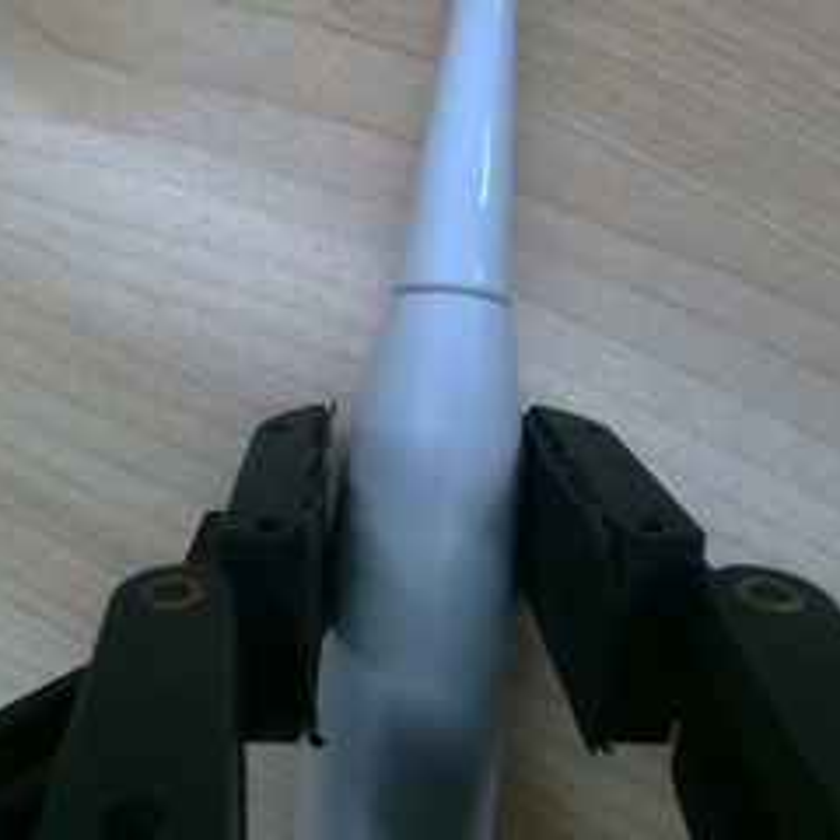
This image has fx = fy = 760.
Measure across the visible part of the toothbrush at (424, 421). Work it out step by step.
Real size ≈ 1.9 cm
Edges: (358, 414), (518, 432)
Size in pixels = √((518 - 358)² + (432 - 414)²) = 161 px
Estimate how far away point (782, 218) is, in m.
0.111
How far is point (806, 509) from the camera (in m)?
0.109
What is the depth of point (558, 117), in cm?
11.4
